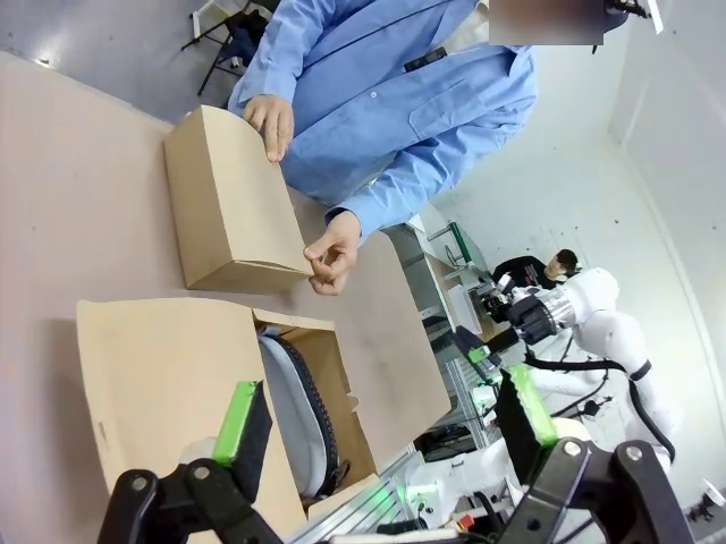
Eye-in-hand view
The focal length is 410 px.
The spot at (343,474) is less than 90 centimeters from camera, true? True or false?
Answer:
true
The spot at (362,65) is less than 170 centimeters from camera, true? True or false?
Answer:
true
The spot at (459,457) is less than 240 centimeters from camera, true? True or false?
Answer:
true
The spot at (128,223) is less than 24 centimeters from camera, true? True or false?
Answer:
false
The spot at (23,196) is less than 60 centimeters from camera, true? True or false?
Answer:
true
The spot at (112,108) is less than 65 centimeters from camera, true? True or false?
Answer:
true
